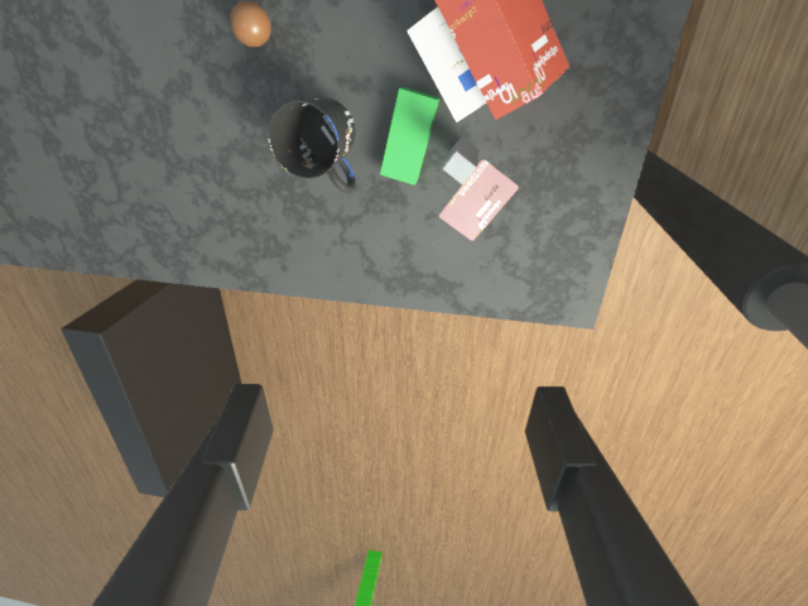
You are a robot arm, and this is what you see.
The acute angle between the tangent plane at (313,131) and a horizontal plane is 0 degrees.
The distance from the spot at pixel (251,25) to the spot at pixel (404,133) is 182mm.
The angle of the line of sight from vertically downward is 32 degrees.
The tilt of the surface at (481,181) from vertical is 90 degrees.
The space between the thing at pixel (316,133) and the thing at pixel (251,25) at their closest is 67mm.
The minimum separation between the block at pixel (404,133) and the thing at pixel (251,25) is 147mm.
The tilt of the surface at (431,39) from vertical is 90 degrees.
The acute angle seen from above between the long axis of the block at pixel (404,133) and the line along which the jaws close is 76 degrees.
